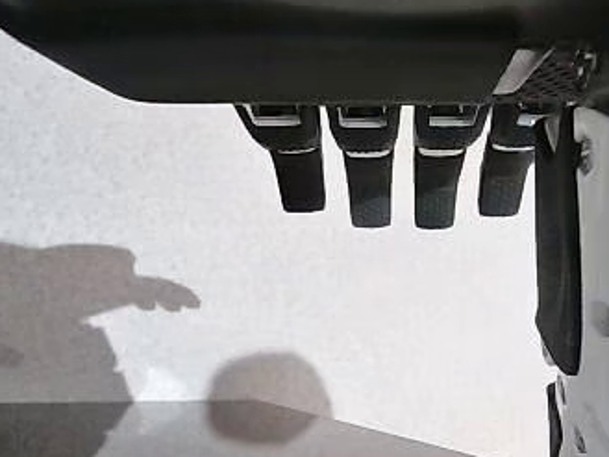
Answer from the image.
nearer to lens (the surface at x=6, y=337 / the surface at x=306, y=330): surface at x=6, y=337
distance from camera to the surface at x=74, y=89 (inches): 22.2
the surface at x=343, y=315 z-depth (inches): 25.9
